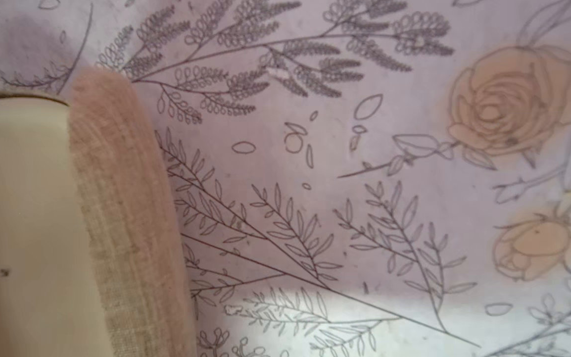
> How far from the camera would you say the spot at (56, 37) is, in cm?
11.5 centimeters
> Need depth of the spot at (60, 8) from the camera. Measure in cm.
11.3 centimeters
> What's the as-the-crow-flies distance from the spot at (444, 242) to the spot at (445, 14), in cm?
6.2 centimeters
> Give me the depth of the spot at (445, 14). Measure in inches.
4.1 inches
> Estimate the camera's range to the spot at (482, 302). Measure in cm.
11.6 centimeters
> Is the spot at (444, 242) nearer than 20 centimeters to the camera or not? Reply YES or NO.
YES
